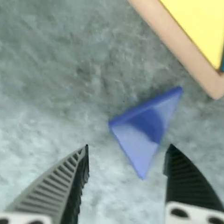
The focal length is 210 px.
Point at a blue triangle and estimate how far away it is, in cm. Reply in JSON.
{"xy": [145, 128], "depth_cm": 13.2}
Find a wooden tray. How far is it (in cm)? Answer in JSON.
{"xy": [180, 42], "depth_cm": 11.6}
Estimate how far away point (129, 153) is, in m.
0.138
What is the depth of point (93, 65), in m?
0.125
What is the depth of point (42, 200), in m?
0.081
